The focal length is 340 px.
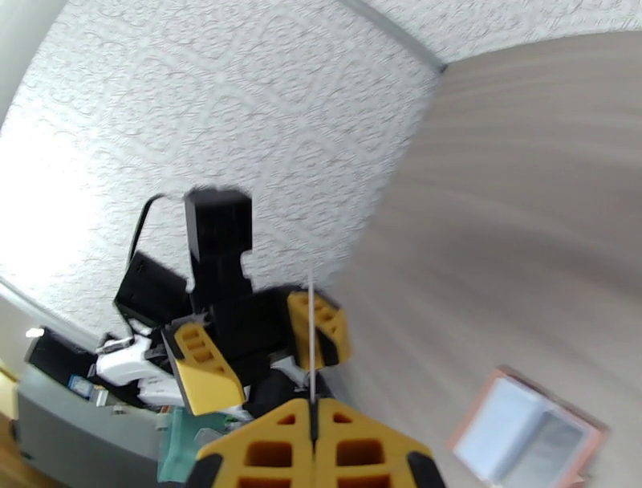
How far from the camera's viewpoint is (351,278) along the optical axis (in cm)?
67.9

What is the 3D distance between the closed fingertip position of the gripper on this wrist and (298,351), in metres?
0.15

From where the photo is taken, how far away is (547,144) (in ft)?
1.15

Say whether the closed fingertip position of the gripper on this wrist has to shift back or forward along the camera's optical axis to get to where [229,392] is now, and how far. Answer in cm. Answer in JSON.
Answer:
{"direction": "forward", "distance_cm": 6.7}

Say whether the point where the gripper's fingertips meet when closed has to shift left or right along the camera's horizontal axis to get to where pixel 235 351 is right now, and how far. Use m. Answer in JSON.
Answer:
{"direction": "left", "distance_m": 0.063}

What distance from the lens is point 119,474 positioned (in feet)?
4.50

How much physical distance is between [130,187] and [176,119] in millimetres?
179

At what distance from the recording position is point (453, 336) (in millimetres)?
385

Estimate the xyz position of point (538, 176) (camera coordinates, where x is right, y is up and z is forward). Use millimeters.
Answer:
(279, 92, 354)

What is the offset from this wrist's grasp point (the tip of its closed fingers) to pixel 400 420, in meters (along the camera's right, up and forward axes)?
(0.103, -0.176, 0.300)

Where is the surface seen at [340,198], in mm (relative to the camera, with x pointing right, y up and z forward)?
(49, 115, 778)

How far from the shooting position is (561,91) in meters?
0.34

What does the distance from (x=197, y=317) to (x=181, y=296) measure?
67 mm

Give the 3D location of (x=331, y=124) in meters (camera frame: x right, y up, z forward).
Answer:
(0.026, 0.280, 0.733)

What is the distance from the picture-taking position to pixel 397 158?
793 mm

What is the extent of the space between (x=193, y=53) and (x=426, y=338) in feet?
2.34

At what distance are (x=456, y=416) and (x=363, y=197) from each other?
1.856 feet

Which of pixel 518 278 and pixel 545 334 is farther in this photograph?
pixel 518 278

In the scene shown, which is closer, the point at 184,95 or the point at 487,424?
the point at 487,424

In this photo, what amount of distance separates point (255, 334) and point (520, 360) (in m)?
0.26

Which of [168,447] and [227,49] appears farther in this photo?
[168,447]

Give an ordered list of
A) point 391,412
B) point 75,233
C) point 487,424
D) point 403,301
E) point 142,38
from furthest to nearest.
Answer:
point 75,233 > point 142,38 > point 403,301 > point 391,412 > point 487,424

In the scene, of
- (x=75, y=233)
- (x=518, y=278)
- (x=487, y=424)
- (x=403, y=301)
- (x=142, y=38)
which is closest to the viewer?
(x=487, y=424)

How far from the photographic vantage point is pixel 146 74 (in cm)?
58.9

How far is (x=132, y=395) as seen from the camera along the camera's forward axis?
17.34 inches

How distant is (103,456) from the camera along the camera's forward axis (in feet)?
4.33
